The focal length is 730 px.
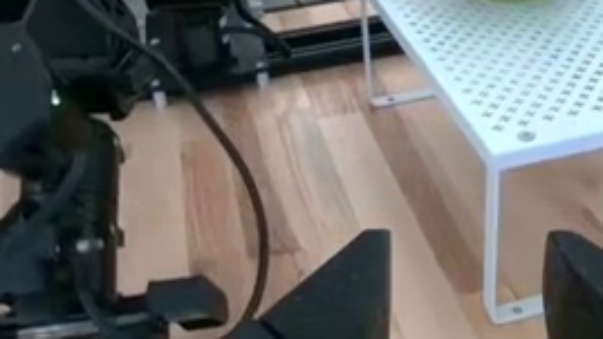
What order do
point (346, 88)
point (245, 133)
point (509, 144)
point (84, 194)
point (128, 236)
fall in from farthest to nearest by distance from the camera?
point (346, 88) → point (245, 133) → point (128, 236) → point (84, 194) → point (509, 144)

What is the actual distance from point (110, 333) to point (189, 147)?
1.018 ft

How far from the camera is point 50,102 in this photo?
0.39 meters

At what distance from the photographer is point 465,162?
0.62 metres

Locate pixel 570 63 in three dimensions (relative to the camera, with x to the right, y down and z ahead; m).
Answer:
(0.180, -0.070, 0.463)

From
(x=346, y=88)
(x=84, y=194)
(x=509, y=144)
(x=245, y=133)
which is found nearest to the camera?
(x=509, y=144)

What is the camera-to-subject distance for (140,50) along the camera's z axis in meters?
0.47

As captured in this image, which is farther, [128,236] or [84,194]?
[128,236]

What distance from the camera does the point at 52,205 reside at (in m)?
0.41

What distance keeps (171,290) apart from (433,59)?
0.23 m

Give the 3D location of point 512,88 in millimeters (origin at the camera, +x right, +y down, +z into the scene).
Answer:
(134, -51, 446)

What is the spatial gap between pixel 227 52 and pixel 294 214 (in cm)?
26.0

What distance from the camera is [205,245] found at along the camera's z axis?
1.885 ft

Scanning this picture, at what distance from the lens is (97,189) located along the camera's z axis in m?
0.44

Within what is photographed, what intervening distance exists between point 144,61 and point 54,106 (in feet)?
0.35

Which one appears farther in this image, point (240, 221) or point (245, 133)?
point (245, 133)

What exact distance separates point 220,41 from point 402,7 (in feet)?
0.86

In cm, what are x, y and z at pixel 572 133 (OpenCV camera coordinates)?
(15.4, -2.0, 39.5)

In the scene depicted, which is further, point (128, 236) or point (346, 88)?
point (346, 88)

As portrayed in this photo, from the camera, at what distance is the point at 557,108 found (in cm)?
41.9

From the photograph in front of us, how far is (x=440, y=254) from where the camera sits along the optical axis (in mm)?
529

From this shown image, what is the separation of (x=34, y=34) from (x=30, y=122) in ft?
0.38

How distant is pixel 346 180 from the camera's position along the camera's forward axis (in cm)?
61.9
